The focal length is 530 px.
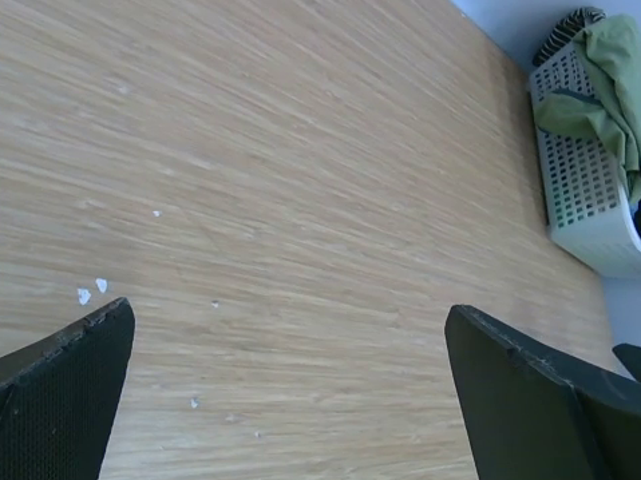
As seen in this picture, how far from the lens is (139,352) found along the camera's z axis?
0.255 m

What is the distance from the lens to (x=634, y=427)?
68 mm

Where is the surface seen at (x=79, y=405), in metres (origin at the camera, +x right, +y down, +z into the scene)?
(-0.051, 0.035, 0.108)

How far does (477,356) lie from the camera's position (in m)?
0.124

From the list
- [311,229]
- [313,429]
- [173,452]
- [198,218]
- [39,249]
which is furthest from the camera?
[311,229]

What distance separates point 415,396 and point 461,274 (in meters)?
0.145

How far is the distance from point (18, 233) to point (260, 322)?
0.141m

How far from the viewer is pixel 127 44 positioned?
0.971ft

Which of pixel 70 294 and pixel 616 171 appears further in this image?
pixel 616 171

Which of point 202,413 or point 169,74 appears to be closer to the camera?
point 202,413

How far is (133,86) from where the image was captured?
0.292 m

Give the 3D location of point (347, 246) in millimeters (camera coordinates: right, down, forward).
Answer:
(20, 5, 393)

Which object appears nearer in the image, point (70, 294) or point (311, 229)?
point (70, 294)

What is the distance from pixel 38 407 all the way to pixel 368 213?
0.347 metres

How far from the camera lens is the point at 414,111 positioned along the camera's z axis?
0.522 m

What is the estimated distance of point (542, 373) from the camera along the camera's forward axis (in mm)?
92

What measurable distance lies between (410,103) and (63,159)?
354mm

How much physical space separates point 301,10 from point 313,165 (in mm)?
138

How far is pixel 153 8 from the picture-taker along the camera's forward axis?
0.317 meters

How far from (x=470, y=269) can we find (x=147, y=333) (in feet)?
1.152

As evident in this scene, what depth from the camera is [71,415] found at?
104 millimetres

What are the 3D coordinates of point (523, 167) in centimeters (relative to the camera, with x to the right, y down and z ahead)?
(26.8, -9.5, 70.0)

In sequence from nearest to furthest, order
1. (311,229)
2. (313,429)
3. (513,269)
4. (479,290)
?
(313,429)
(311,229)
(479,290)
(513,269)
